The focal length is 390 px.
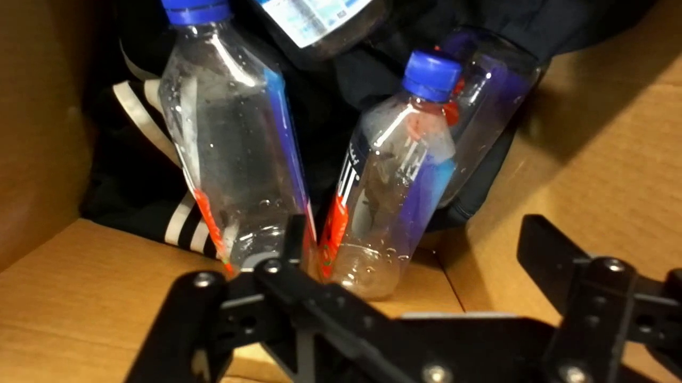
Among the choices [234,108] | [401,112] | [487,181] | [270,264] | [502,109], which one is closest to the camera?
[270,264]

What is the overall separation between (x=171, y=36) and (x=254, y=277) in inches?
6.78

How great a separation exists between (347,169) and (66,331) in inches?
6.93

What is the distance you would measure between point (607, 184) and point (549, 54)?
0.099 m

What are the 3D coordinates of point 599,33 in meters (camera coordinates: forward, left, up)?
(0.244, -0.159, 0.099)

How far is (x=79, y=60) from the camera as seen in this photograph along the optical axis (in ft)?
0.785

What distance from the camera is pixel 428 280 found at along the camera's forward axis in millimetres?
368

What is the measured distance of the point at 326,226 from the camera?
291 millimetres

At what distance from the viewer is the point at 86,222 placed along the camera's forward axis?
286 millimetres

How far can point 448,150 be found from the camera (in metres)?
0.244

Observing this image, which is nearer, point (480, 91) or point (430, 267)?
point (480, 91)

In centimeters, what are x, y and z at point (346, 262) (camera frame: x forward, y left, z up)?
(28.8, -0.2, -5.2)

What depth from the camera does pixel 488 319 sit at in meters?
0.098

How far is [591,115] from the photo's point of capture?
10.07 inches

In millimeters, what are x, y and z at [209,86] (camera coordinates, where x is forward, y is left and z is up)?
(188, 64, 51)

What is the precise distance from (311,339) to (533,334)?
0.171 ft

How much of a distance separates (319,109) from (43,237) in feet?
0.644

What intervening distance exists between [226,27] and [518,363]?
0.190 meters

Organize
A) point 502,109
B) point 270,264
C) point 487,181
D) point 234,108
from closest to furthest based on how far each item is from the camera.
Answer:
point 270,264 < point 234,108 < point 502,109 < point 487,181

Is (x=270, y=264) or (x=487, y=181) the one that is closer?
(x=270, y=264)

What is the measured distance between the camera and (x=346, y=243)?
27.9cm

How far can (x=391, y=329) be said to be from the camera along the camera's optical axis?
0.275ft
